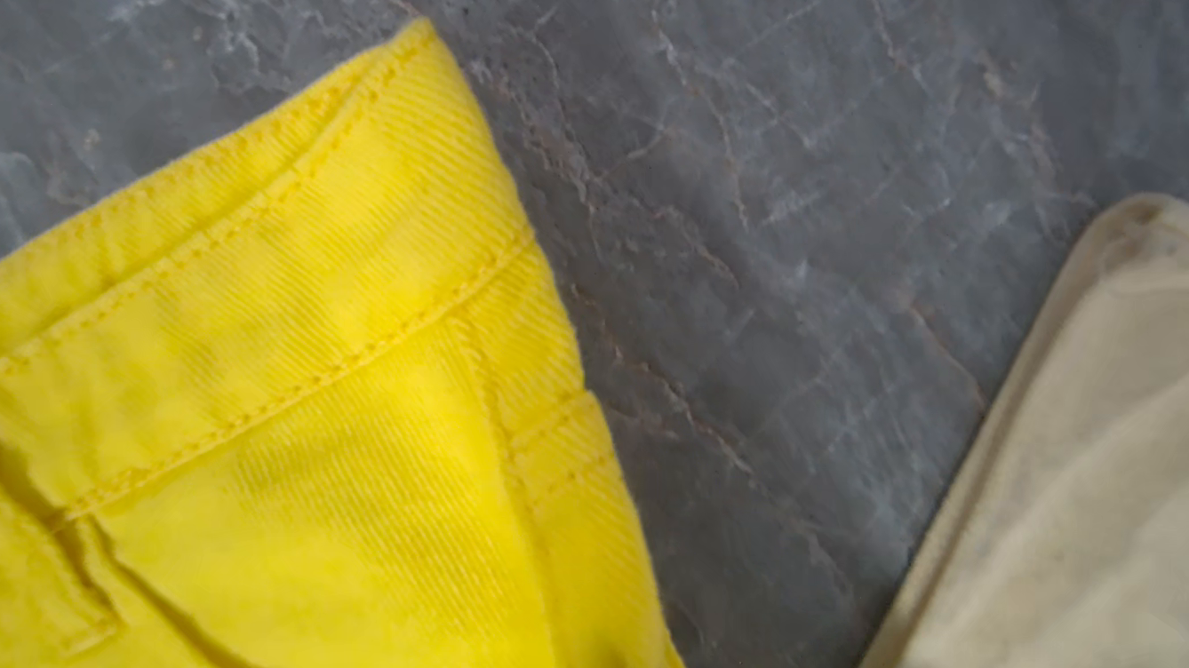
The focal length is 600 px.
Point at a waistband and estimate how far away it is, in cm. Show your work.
Pixel: (245, 276)
Opposite edges: (63, 224), (196, 456)
Size in the image = sqrt((196 - 63)^2 + (456 - 224)^2) = 267 px
True size: about 5.1 cm
Depth = focal length * true size / size in the image = 600 * 5.1 / 267 = 11.5 cm
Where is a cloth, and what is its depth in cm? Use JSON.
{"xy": [186, 546], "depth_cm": 12.2}
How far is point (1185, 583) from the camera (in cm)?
13.3
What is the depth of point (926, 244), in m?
0.13
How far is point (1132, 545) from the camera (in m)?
0.13
